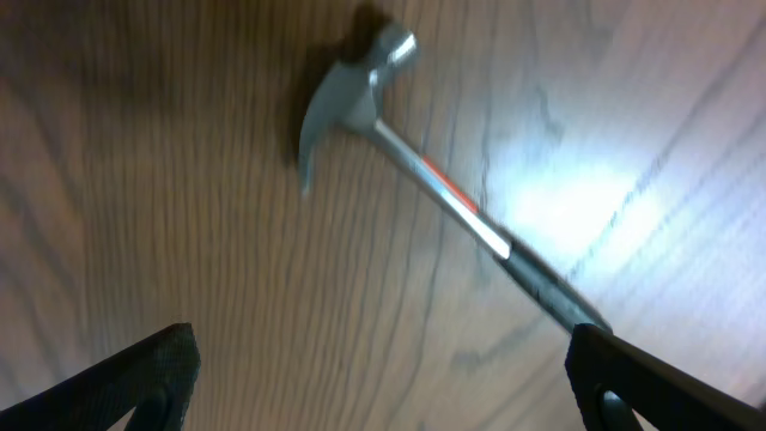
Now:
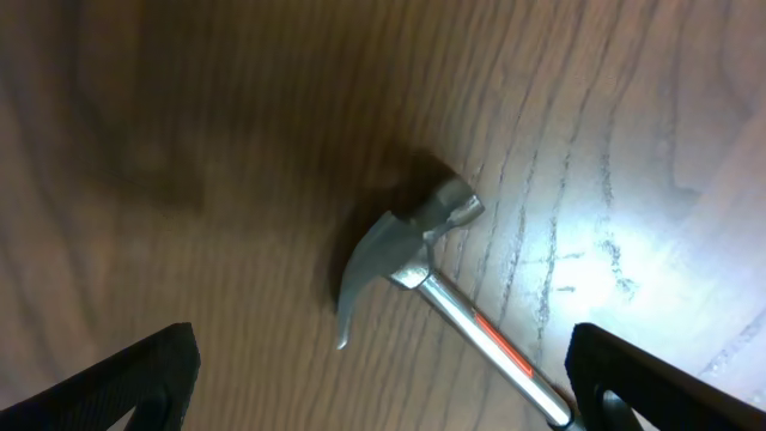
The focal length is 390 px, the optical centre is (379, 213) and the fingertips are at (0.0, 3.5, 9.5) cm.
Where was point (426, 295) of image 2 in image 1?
[379, 143]
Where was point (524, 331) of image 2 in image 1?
[470, 177]
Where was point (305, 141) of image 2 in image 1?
out of view
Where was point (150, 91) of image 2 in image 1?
out of view
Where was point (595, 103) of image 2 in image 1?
out of view
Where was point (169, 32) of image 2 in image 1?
out of view
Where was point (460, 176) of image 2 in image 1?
[399, 24]
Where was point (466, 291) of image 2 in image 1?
[415, 142]
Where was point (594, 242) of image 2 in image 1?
[524, 88]
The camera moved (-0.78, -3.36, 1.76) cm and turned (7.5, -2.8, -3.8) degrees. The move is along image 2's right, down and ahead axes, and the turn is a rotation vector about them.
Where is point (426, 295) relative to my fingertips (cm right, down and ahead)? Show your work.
In image 1: (379, 143)
Lens distortion: small
Corrected for the turn = (379, 143) rotated by (-7.5, 2.8, 3.8) degrees = (401, 195)
Shift in y = 195 - 295 = -100 px
Pixels from centre = 195 - 213 = -18 px
Depth = (focal length · move down - pixels from centre · move ahead) / shift = (390 · (-3.36) - (-18) · 1.76) / (-100) = (-1310.4 - (-31.68)) / (-100) = -1278.72 / (-100) = 12.8 cm
Right of the camera = (x - centre x) · depth / focal length = (426 - 379) · 12.8 / 390 = 1.5 cm
Down from the camera = (y - centre y) · depth / focal length = (295 - 213) · 12.8 / 390 = 2.7 cm
From the fingertips = (right, down, depth) - fingertips = (1.5, 2.7, 12.8) - (0.0, 3.5, 9.5) = (1.5, -0.8, 3.3) cm
Between the fingers? no
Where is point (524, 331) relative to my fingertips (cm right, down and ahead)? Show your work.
In image 1: (470, 177)
Lens distortion: small
Corrected for the turn = (470, 177) rotated by (-7.5, 2.8, 3.8) degrees = (491, 235)
Shift in y = 235 - 331 = -96 px
Pixels from centre = 235 - 213 = 22 px
Depth = (focal length · move down - pixels from centre · move ahead) / shift = (390 · (-3.36) - 22 · 1.76) / (-96) = (-1310.4 - 38.72) / (-96) = -1349.12 / (-96) = 14.1 cm
Right of the camera = (x - centre x) · depth / focal length = (524 - 379) · 14.1 / 390 = 5.2 cm
Down from the camera = (y - centre y) · depth / focal length = (331 - 213) · 14.1 / 390 = 4.3 cm
From the fingertips = (right, down, depth) - fingertips = (5.2, 4.3, 14.1) - (0.0, 3.5, 9.5) = (5.2, 0.8, 4.6) cm
Between the fingers? no
